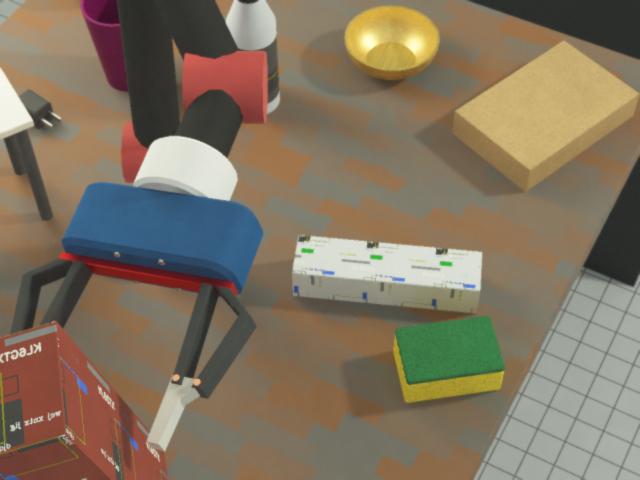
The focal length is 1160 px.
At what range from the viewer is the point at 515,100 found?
48.57 inches

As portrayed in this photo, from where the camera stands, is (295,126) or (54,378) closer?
(54,378)

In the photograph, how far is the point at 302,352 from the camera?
108.6 centimetres

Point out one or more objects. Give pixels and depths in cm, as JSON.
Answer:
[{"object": "box", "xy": [387, 274], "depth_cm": 109.2}]

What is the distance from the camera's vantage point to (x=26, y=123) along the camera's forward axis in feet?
3.522

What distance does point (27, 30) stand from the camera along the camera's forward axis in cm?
136.0

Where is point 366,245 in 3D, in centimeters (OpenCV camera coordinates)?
(4.5, 0.5, 111.3)

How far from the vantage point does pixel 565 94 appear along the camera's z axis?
123.8 cm

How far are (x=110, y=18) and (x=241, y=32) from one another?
0.183 metres

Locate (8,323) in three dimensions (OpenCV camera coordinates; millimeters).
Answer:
(-297, 80, 1109)

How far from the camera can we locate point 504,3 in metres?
1.750

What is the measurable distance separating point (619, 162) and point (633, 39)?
20.35 inches

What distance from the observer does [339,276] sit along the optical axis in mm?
1091

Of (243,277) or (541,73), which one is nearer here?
(243,277)

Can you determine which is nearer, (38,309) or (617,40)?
(38,309)

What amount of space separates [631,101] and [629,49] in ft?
1.611

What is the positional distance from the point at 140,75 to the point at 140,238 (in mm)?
233

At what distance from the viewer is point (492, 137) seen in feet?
3.942
